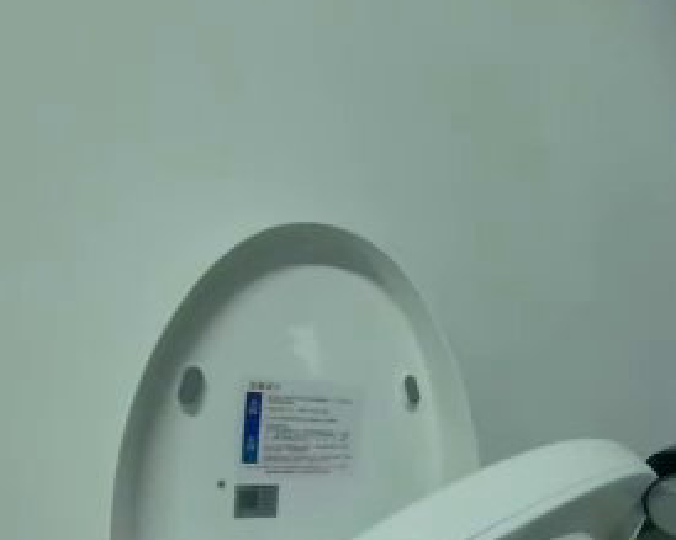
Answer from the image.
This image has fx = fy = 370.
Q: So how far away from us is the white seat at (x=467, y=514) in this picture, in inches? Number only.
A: 3.2
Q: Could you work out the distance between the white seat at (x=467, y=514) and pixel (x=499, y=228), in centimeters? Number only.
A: 56.6
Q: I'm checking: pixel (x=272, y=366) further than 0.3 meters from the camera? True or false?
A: True.
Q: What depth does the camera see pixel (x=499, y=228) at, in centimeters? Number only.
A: 58.2
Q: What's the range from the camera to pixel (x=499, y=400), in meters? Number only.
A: 0.572
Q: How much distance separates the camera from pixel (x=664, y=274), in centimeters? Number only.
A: 72.4
